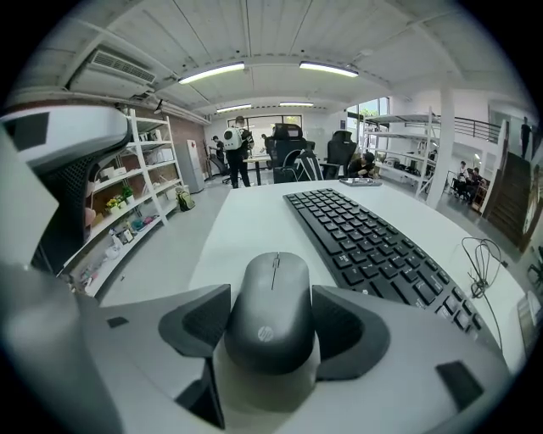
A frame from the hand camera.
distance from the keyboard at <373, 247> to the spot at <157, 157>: 3254 mm.
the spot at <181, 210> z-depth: 2646 mm.
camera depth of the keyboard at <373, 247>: 124 mm.
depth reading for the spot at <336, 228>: 161 mm.
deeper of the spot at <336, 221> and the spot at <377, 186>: The spot at <377, 186>.
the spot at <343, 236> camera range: 146 mm.
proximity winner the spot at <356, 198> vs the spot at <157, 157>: The spot at <356, 198>.
